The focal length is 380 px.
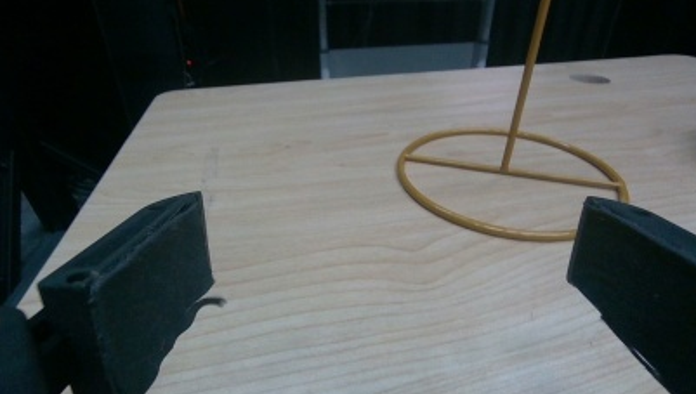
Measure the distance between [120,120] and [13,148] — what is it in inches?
11.24

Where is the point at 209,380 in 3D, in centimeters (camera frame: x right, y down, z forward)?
(-5.4, 7.2, 14.8)

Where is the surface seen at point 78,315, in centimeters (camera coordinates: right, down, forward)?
(-3.9, 1.7, 5.5)

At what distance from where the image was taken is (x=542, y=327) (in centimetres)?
16.6

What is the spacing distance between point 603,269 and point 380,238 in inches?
5.69

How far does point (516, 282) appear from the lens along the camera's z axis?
0.621 feet

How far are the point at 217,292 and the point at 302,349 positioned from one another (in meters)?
0.057

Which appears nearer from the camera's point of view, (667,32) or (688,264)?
(688,264)

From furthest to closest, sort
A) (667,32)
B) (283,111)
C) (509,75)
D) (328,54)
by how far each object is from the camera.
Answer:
(328,54), (667,32), (509,75), (283,111)

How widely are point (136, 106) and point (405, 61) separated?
115.2 centimetres

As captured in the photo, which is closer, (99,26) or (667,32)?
(99,26)

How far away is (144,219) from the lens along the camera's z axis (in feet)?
0.245

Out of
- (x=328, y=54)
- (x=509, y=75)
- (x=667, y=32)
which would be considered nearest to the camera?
(x=509, y=75)

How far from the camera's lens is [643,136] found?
339 millimetres

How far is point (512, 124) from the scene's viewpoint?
260 millimetres

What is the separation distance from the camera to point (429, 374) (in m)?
0.149

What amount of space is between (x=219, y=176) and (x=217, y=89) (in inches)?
9.36

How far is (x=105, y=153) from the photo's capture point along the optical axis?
128.1 centimetres

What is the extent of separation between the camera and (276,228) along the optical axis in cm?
23.2

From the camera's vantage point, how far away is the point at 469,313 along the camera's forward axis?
0.173 metres

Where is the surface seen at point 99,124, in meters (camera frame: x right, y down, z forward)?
(-0.798, -0.235, 1.217)

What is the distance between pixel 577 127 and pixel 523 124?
4.9cm

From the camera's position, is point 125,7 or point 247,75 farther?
point 247,75
